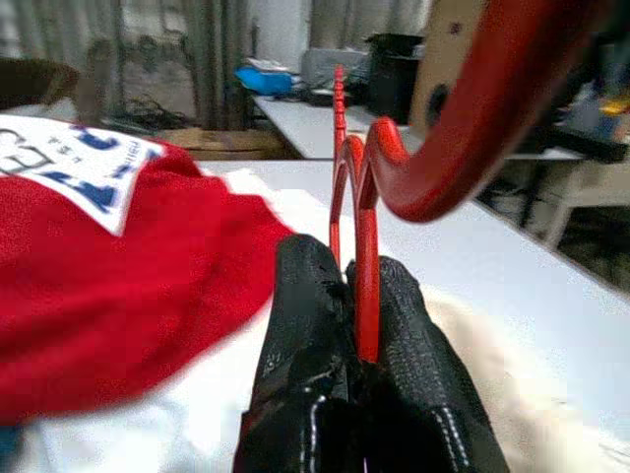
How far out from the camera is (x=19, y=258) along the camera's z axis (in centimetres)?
20.0

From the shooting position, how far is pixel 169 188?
278 millimetres

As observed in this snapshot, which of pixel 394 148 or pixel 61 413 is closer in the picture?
pixel 394 148

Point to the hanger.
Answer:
[366, 246]

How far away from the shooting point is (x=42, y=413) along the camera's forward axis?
0.548ft

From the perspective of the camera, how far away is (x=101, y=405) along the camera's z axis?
0.176 metres

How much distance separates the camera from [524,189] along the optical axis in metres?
1.005

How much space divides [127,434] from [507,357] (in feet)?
0.600

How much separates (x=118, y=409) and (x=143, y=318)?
0.043 meters

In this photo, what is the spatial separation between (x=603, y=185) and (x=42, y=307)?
1.183 metres

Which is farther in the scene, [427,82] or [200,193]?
[427,82]

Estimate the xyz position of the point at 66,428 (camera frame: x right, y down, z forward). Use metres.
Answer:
(-0.113, 0.089, 0.181)

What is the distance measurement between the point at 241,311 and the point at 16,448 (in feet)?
0.383

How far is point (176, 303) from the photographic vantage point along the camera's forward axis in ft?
0.697

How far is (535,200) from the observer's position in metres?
1.029

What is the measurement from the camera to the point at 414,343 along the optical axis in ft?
0.203

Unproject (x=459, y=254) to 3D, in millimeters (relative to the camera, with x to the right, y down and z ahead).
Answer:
(163, 26, 454)

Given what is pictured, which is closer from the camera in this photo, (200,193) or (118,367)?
(118,367)
